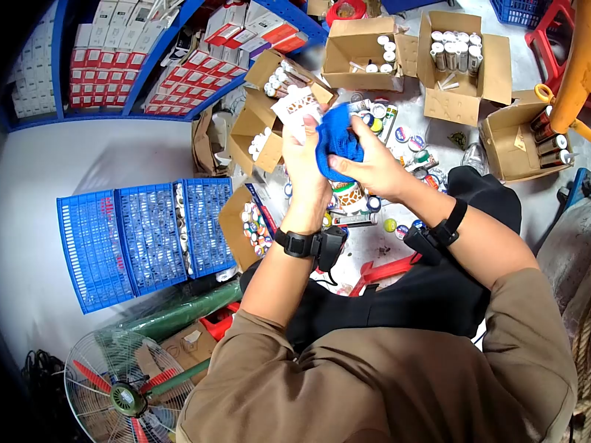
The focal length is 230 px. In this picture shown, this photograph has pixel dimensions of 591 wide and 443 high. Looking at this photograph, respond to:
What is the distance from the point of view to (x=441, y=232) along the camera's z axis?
273 millimetres

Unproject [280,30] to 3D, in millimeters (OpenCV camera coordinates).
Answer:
(-104, -825, 729)

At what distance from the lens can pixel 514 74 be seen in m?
0.46

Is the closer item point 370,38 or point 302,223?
point 302,223

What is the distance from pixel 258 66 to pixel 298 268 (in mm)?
1079

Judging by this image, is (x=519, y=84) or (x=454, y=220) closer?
(x=454, y=220)

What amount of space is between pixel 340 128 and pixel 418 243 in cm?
21.1

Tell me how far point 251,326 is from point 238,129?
3.667 ft

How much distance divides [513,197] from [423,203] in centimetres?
23.6

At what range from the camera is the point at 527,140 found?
0.51m

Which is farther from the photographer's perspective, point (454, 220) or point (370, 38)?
point (370, 38)

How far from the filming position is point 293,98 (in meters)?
0.28

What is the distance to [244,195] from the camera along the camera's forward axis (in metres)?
1.52

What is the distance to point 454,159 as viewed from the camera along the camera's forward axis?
74.4 centimetres

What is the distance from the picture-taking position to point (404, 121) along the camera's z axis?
837mm

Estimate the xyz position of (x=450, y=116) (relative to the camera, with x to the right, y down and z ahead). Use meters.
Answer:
(0.497, -0.350, 0.560)

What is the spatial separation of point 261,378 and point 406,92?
1.11m

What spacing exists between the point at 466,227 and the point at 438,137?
721 mm

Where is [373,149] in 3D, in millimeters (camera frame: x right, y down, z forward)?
(101, -96, 279)

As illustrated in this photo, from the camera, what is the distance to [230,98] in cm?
160.0

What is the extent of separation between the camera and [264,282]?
0.35 m
